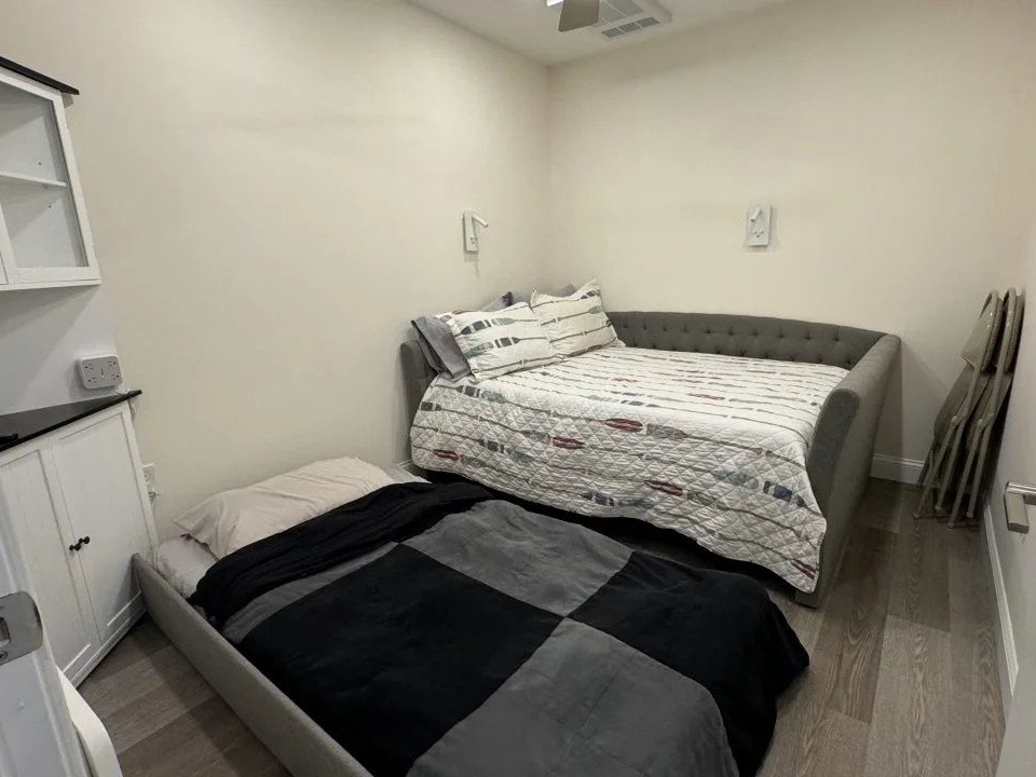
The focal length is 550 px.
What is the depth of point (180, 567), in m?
1.938
